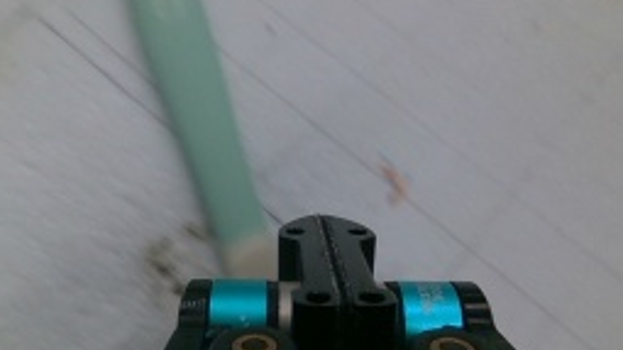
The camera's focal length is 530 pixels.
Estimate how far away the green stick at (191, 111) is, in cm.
13.2
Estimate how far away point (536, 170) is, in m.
0.133
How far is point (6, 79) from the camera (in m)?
0.131
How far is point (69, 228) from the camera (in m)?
0.119
